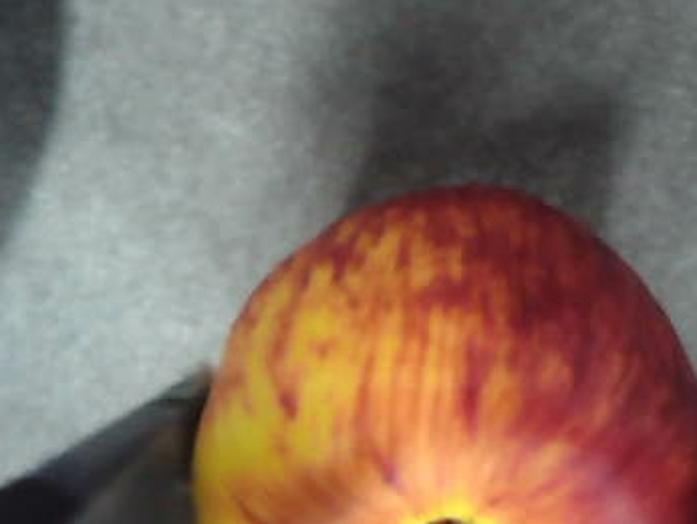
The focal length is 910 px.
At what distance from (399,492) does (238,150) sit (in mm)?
81

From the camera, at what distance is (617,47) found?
0.477 feet

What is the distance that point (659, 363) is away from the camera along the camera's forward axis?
0.10 meters

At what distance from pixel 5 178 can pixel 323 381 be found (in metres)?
0.09

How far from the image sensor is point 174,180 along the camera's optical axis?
0.16 meters

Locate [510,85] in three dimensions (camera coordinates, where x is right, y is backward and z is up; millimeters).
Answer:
(27, -150, 30)

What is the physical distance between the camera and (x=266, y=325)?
110 millimetres

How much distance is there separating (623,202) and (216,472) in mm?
84

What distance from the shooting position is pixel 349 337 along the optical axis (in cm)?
10.1

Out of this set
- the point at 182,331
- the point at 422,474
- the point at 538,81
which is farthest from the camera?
the point at 182,331

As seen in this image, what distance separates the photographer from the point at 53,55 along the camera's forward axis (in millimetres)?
161

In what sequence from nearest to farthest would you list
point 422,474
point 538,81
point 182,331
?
point 422,474
point 538,81
point 182,331

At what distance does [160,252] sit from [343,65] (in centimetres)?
4.8

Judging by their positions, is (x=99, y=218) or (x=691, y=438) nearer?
(x=691, y=438)

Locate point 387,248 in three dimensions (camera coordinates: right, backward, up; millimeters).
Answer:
(5, -109, 2)

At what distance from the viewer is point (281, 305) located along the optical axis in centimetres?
11.0

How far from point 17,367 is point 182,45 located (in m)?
0.07

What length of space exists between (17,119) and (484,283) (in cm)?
9.9

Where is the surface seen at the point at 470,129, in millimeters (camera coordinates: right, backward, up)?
(21, -153, 23)

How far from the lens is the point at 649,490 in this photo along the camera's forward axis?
0.10 meters

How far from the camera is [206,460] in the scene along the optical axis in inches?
4.36

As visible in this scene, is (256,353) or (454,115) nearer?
(256,353)

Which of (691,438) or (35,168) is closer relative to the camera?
(691,438)
